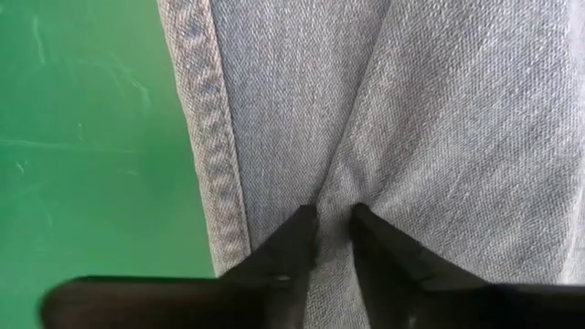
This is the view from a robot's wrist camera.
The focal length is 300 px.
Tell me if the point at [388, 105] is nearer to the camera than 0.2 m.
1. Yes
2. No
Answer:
1
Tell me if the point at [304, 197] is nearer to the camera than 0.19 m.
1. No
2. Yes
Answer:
2
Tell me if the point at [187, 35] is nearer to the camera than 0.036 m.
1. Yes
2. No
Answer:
2
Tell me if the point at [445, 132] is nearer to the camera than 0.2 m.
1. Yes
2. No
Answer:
1
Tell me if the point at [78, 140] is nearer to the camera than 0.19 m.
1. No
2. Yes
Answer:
2
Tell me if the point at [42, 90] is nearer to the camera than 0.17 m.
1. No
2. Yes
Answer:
2
